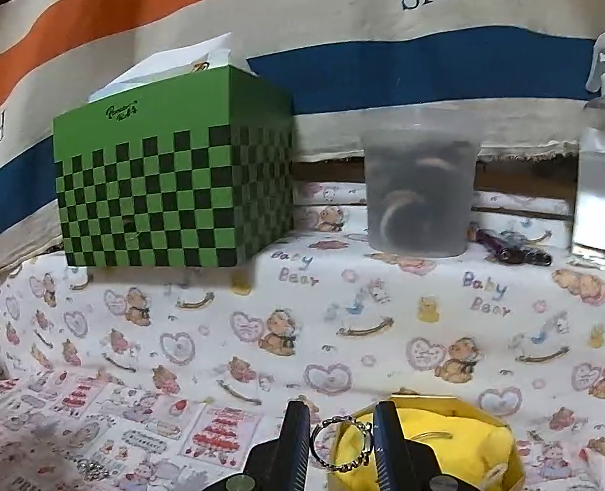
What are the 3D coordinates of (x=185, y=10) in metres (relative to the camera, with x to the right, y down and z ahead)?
(-0.123, -0.245, 0.319)

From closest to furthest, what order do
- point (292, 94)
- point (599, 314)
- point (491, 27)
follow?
point (599, 314) → point (491, 27) → point (292, 94)

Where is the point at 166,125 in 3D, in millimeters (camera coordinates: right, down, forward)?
(-91, -83, 233)

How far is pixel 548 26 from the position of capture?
0.244 m

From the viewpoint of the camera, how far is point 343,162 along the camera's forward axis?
35.5 centimetres

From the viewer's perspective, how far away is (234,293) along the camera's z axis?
0.273 meters

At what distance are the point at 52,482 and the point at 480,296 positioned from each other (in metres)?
0.343

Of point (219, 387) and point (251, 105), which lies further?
point (219, 387)

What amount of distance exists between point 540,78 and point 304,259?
25.5 centimetres

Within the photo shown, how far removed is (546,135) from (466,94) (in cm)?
7.7

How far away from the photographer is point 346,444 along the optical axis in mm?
209

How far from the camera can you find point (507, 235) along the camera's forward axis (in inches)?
11.72

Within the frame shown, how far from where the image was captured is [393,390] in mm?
255

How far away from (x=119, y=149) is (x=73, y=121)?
62 mm

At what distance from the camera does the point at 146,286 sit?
0.295 metres

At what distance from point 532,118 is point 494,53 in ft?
0.211

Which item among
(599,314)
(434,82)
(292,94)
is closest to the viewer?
(599,314)

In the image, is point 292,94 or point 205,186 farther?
point 292,94

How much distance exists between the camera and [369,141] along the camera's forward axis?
26.1 centimetres

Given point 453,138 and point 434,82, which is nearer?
point 453,138

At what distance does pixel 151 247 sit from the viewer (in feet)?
0.849

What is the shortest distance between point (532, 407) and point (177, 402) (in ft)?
0.982

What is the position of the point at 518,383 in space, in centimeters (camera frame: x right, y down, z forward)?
(15.8, 9.6, 22.9)
